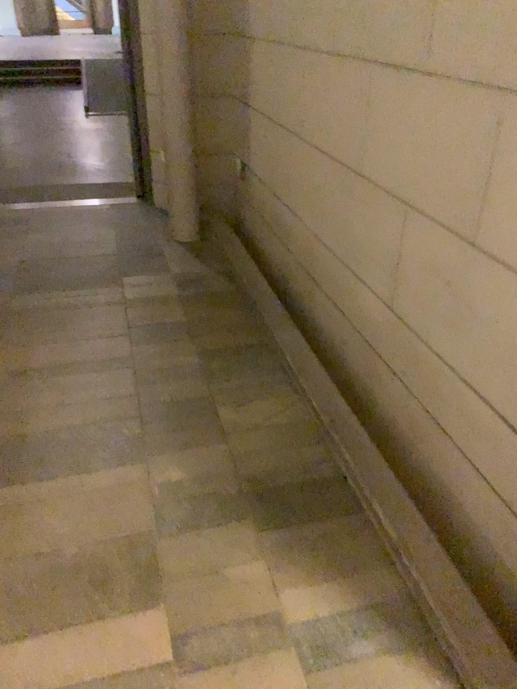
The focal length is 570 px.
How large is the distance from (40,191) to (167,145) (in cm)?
144

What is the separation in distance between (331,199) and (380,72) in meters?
0.65

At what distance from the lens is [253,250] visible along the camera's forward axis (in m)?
3.99

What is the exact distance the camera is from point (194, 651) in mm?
1454

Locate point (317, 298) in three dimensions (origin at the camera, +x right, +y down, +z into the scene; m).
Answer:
(0.31, -0.19, 2.91)

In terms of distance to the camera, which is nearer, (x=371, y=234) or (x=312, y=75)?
(x=371, y=234)

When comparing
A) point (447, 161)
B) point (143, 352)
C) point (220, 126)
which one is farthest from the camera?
point (220, 126)

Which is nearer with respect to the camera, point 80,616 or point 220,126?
point 80,616

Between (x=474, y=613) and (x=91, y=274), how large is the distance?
9.01 feet

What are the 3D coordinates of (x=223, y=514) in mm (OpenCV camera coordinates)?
(-110, 572, 1849)

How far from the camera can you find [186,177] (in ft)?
12.5

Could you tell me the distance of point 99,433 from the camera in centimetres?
218

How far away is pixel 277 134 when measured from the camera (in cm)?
324

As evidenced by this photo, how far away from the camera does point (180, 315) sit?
302 cm

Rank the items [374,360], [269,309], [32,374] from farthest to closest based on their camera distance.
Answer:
1. [269,309]
2. [32,374]
3. [374,360]

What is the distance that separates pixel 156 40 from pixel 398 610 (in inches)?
150

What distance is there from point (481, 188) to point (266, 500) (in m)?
1.16

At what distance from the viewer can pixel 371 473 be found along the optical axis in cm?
193

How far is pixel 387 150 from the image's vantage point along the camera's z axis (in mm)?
2004

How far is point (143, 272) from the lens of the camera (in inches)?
138

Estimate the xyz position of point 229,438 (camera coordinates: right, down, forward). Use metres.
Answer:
(-0.11, 0.39, 2.17)

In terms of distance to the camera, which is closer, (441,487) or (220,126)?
(441,487)

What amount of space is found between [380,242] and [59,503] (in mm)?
1458
